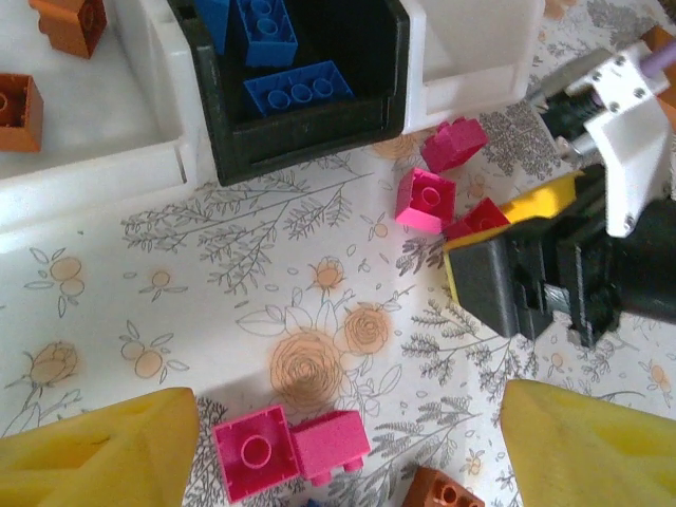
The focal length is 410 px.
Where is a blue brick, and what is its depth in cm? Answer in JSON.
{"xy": [261, 23], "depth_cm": 25.7}
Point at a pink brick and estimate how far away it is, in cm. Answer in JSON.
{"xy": [332, 440], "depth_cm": 18.1}
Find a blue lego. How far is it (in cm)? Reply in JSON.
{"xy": [318, 83], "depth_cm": 25.8}
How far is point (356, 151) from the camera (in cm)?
27.9
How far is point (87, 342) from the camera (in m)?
0.190
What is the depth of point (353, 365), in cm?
22.9
